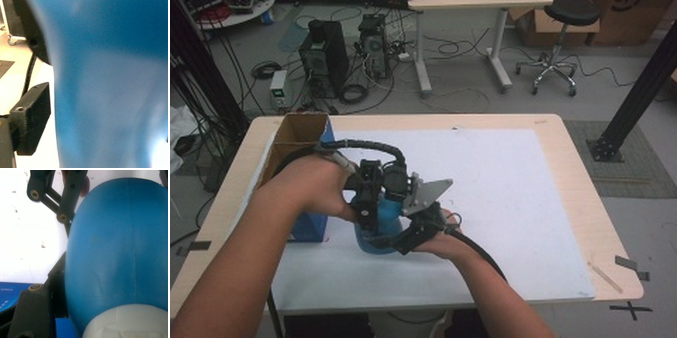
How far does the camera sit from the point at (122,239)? 6.2 cm
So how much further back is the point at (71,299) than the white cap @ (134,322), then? 2.1 cm
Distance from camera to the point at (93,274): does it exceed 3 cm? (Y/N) Y
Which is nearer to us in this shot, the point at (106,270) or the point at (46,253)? the point at (106,270)
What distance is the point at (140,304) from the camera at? 6.0 cm
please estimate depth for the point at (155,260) 5.9 cm
